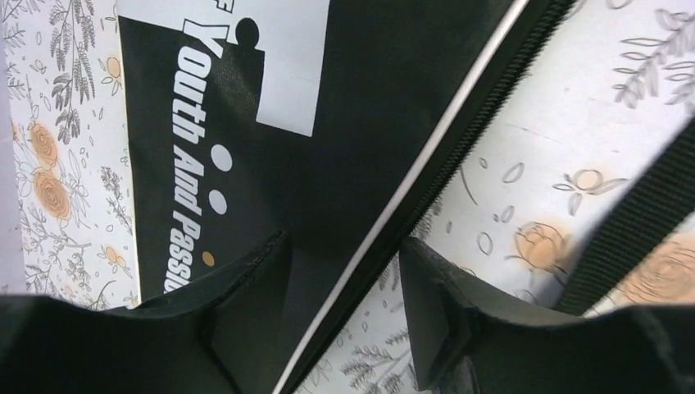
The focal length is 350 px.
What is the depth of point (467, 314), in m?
0.07
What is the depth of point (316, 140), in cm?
13.9
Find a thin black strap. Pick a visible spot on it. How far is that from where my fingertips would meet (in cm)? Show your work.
Where the fingertips would meet: pixel (344, 245), depth ≈ 14.9 cm
Thin black strap: pixel (657, 203), depth ≈ 11.4 cm
Forward = object depth − fingertip depth = 11.4 − 14.9 = -3.5 cm
Right of the fingertips ≈ 10.3 cm
Down from the fingertips ≈ -1.8 cm
Straight-line distance = √(forward² + right² + down²) = √((-3.5)² + 10.3² + (-1.8)²) = 11.0 cm
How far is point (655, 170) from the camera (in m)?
0.11
